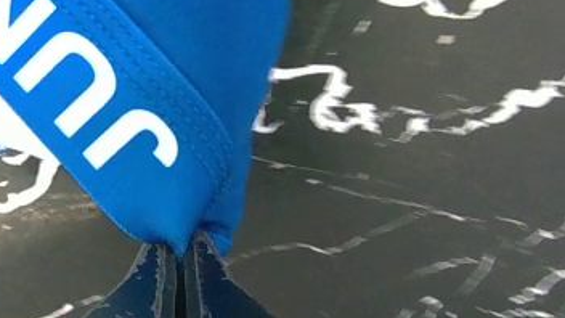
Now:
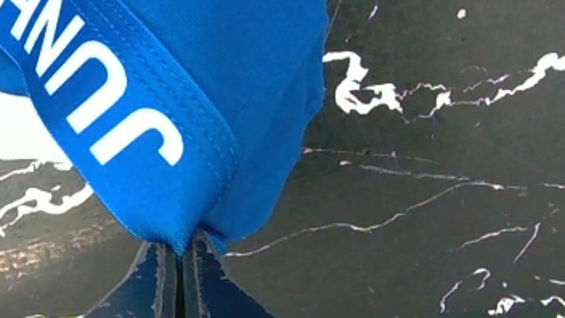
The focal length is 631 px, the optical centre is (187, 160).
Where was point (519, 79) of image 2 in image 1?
[491, 112]
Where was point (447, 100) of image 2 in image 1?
[422, 126]
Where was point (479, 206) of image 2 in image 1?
[437, 235]
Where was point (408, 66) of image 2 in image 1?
[387, 87]
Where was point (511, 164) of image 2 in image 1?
[472, 196]
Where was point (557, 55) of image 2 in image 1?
[529, 92]
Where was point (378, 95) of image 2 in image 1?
[355, 114]
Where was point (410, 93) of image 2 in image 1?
[390, 116]
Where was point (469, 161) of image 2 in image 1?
[434, 190]
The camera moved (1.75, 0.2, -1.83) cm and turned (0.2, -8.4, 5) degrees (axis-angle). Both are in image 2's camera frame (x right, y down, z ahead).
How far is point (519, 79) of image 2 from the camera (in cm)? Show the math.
Same point in image 1: (491, 112)
Lens distortion: small
With the camera's turn undone = (491, 112) rotated by (-0.2, 8.4, -5) degrees = (608, 77)
Shift in x = 608 - 519 = 89 px
Pixels from centre = 608 - 187 = 421 px
Depth = (focal length * move right - pixels from centre * move ahead) / shift = (631 * 1.75 - 421 * (-1.83)) / 89 = (1104.25 - (-770.43)) / 89 = 1874.68 / 89 = 21.1 cm
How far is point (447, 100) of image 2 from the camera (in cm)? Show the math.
Same point in image 1: (422, 126)
Lens distortion: small
With the camera's turn undone = (422, 126) rotated by (-0.2, 8.4, -5) degrees = (530, 100)
Shift in x = 530 - 447 = 83 px
Pixels from centre = 530 - 187 = 343 px
Depth = (focal length * move right - pixels from centre * move ahead) / shift = (631 * 1.75 - 343 * (-1.83)) / 83 = (1104.25 - (-627.69)) / 83 = 1731.94 / 83 = 20.9 cm
